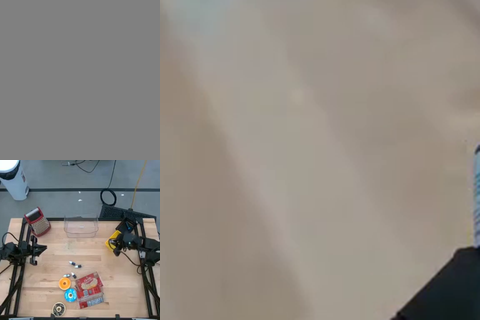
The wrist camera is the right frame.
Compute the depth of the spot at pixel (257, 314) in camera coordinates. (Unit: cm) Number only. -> 23.1
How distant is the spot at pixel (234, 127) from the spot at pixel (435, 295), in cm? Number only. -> 22.0
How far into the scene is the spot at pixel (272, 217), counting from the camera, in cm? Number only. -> 25.5
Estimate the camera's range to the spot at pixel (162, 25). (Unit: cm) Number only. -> 34.3
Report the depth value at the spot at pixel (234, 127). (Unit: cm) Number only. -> 28.9
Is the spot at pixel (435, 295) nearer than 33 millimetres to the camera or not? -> No.
